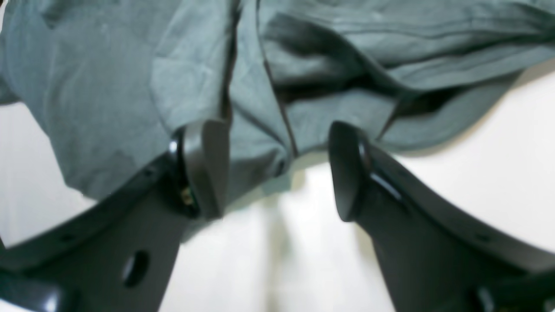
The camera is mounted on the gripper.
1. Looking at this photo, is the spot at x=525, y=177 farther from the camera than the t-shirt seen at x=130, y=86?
nope
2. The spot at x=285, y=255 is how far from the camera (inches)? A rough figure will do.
I'd estimate 6 in.
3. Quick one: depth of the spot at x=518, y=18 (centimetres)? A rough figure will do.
Roughly 14 cm.
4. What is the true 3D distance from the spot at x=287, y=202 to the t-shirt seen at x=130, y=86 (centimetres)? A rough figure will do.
My estimate is 17 cm.
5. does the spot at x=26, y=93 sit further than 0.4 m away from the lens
nope
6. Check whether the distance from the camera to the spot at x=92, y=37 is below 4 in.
nope
